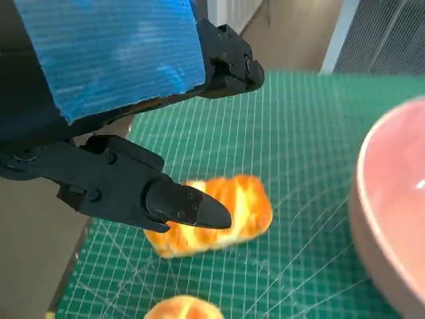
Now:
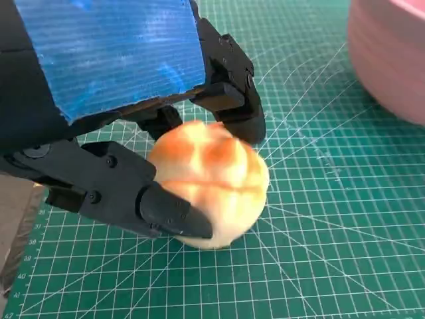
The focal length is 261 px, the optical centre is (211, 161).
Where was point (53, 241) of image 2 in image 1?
out of view
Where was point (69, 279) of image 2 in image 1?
out of view
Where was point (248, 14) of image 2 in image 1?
[272, 122]
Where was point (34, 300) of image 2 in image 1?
out of view
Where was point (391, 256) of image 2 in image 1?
out of view
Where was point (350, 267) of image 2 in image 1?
out of view
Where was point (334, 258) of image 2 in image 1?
out of view
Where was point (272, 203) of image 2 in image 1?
out of view
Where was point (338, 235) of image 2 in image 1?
out of view
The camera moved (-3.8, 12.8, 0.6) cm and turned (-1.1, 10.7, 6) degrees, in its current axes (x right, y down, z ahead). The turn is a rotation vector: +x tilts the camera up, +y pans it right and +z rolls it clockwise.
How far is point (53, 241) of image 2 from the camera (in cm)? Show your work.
In image 1: out of view, so can't triangulate
Depth ≈ 16.0 cm
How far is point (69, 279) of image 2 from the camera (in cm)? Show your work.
In image 1: out of view, so can't triangulate
Depth ≈ 14.8 cm
